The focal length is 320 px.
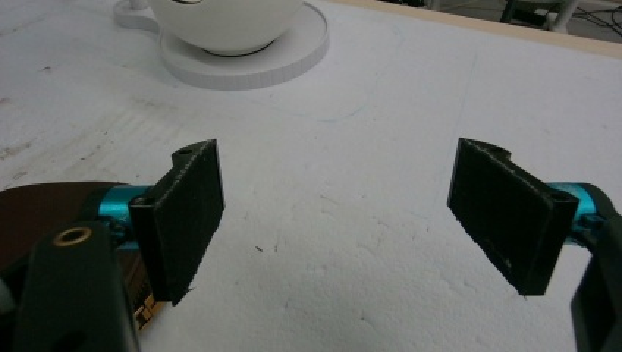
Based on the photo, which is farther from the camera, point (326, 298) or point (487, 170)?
point (326, 298)

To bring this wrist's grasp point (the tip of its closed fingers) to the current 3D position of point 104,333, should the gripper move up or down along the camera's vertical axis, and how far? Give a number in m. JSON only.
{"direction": "down", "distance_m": 0.016}

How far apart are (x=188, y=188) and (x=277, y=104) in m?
0.18

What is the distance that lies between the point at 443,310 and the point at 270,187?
0.387ft

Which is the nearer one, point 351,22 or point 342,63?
point 342,63

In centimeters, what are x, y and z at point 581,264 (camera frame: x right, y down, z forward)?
(14.1, 4.6, 16.4)

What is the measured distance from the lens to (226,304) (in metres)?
0.16

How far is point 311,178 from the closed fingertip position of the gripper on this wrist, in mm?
95

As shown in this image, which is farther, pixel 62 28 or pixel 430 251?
pixel 62 28

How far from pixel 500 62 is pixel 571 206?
0.27 metres

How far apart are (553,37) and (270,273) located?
406 millimetres

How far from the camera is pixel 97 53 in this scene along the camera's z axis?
321 millimetres

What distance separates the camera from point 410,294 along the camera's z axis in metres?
0.16

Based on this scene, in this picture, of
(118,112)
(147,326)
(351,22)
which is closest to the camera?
(147,326)

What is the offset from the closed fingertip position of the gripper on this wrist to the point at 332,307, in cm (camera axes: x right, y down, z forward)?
(0.2, 5.7, 4.2)

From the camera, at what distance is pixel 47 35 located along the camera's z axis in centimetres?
34.9

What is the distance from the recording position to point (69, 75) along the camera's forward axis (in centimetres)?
29.6

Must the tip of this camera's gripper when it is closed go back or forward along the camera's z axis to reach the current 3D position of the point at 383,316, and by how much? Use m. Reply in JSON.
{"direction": "forward", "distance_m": 0.039}

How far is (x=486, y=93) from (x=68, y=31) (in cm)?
43.7

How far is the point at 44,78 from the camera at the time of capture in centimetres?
29.3

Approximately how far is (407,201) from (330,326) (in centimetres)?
8.6

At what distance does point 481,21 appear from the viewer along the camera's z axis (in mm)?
386

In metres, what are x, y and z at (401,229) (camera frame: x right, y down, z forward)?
(0.051, 0.031, 0.181)

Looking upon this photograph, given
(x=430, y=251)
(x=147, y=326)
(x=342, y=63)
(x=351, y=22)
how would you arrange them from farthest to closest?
(x=351, y=22) > (x=342, y=63) > (x=430, y=251) > (x=147, y=326)

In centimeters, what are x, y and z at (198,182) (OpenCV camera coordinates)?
(-3.3, 0.2, 9.4)

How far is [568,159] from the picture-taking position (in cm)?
21.1

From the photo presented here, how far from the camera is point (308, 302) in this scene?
156mm
